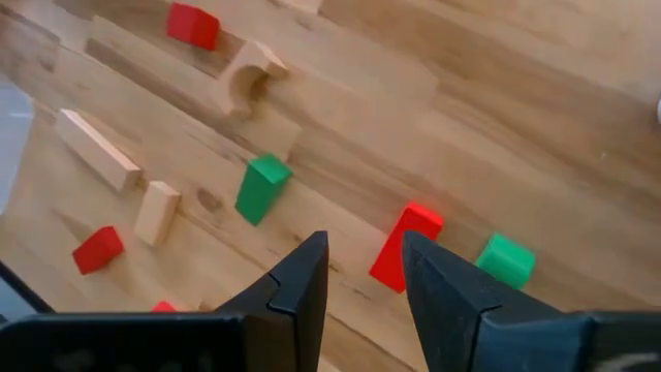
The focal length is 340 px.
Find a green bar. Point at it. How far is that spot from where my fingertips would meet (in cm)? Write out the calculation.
Where the fingertips would meet: at (370, 243), depth ≈ 10.9 cm
Green bar: at (260, 186), depth ≈ 29.1 cm
Ahead = object depth - fingertip depth = 29.1 - 10.9 = 18.2 cm
Right of the fingertips ≈ -7.7 cm
Down from the fingertips ≈ -1.9 cm
Total distance = sqrt(ahead^2 + right^2 + down^2) = sqrt(18.2^2 + (-7.7)^2 + (-1.9)^2) = 19.9 cm
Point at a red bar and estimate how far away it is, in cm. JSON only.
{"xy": [390, 262], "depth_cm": 25.0}
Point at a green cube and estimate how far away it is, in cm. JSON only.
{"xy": [505, 259], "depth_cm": 23.2}
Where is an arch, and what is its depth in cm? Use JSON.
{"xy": [249, 79], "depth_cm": 29.4}
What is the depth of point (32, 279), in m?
0.44
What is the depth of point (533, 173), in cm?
23.9
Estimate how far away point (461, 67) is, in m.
0.25
